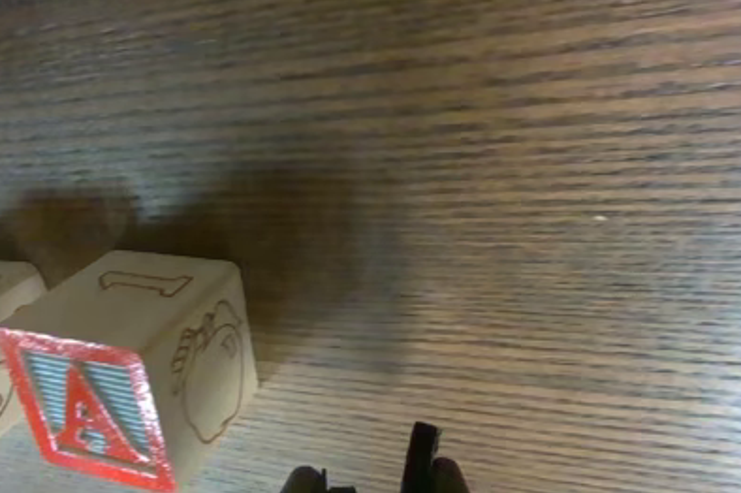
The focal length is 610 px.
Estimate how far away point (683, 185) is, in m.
0.081
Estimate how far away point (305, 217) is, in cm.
10.4
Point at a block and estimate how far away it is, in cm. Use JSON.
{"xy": [128, 345], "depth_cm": 9.1}
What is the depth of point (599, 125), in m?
0.081
